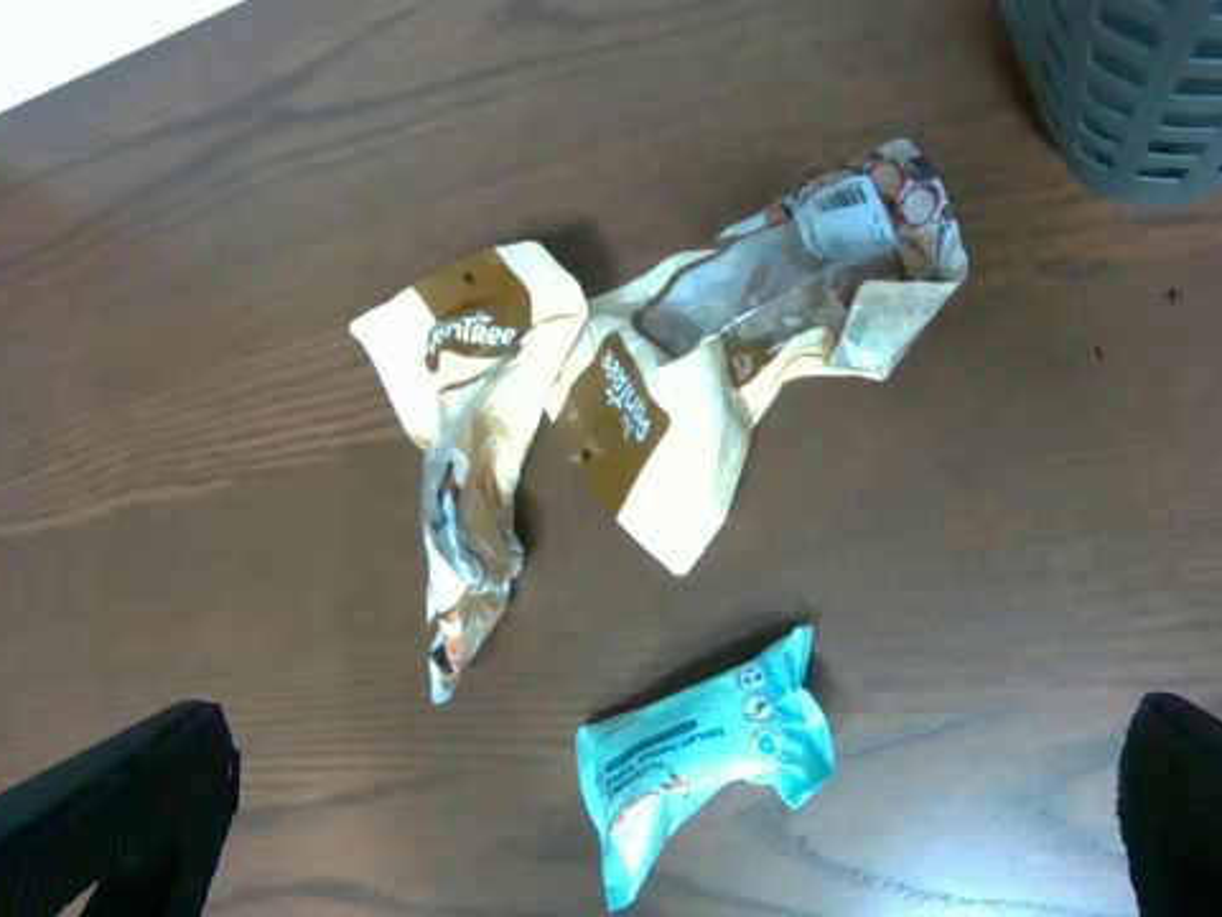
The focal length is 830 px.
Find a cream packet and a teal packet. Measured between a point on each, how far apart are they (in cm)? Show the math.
Cream packet: pixel (818, 284), depth ≈ 36.0 cm
Teal packet: pixel (734, 729), depth ≈ 33.8 cm
Offset across the image ≈ 19.1 cm
Depth offset = 36.0 - 33.8 = 2.2 cm
Distance = √(offset across the image² + depth offset²) = √(19.1² + 2.2²) = 19.2 cm
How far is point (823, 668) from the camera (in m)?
0.375
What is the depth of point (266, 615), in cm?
48.4
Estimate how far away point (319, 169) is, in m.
0.534
